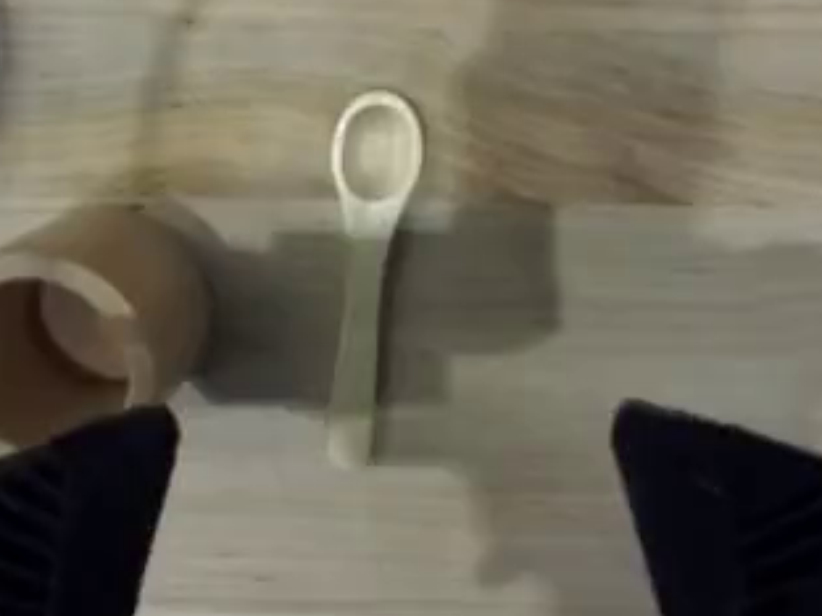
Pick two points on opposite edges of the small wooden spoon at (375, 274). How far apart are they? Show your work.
True span ≈ 10.1 cm
Opposite edges: (372, 441), (379, 94)
Span in pixels = √((379 − 372)² + (441 − 94)²) = 347 px
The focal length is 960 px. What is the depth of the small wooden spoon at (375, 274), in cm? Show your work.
Depth = focal length × true span ÷ span in pixels = 960 × 10.1 ÷ 347 = 27.9 cm
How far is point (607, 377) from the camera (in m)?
0.28
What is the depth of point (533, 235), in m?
0.27
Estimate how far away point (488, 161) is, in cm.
26.6
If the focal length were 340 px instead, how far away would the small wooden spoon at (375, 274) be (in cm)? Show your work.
Depth = focal length × true span ÷ span in pixels = 340 × 10.1 ÷ 347 = 9.9 cm
